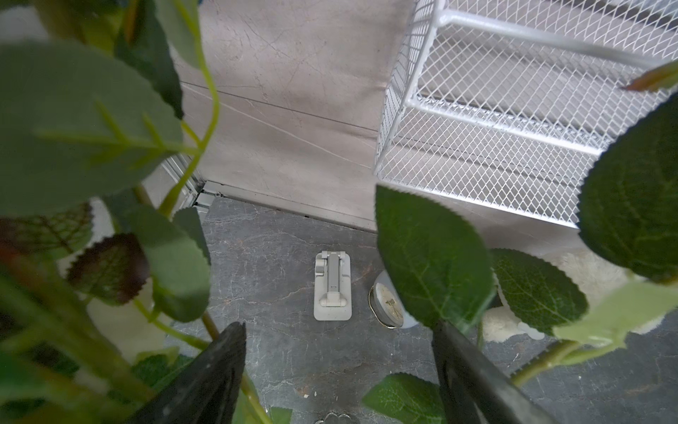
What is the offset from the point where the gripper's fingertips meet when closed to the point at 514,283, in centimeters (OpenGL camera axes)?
(7.5, 1.8, -0.6)

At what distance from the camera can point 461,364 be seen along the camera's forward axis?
74mm

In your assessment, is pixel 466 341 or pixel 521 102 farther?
pixel 521 102

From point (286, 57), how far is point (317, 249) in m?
0.31

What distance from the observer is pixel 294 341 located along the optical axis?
0.39 m

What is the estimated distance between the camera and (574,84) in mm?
221

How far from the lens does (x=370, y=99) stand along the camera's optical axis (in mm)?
280

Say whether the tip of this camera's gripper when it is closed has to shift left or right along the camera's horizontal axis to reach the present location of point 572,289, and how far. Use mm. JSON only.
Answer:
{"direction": "right", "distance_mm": 87}

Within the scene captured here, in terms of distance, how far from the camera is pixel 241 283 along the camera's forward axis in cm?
42.3

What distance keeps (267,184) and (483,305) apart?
440 millimetres

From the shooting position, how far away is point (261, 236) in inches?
18.23

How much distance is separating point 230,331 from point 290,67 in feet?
0.86

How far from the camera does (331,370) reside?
377 millimetres

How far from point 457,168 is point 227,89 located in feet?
1.08

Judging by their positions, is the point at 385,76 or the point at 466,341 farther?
the point at 385,76

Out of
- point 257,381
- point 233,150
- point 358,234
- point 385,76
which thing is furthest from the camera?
point 358,234

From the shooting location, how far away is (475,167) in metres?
0.33

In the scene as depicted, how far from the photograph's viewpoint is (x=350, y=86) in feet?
0.89

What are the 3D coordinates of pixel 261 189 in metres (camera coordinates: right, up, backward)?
(-0.160, 0.026, -0.495)

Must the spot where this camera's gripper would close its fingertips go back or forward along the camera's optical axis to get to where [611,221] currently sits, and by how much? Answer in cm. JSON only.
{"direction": "back", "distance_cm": 2.4}

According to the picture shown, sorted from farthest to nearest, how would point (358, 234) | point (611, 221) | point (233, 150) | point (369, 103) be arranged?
point (358, 234) → point (233, 150) → point (369, 103) → point (611, 221)

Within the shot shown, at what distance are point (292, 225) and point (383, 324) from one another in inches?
9.55

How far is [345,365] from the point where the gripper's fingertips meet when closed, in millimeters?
348

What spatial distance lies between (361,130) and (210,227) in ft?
1.12

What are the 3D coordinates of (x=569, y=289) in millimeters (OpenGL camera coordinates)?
(86, -30, -88)

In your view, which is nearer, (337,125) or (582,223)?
(582,223)

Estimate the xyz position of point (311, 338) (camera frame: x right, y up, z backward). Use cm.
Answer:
(-4.5, -21.2, -39.4)
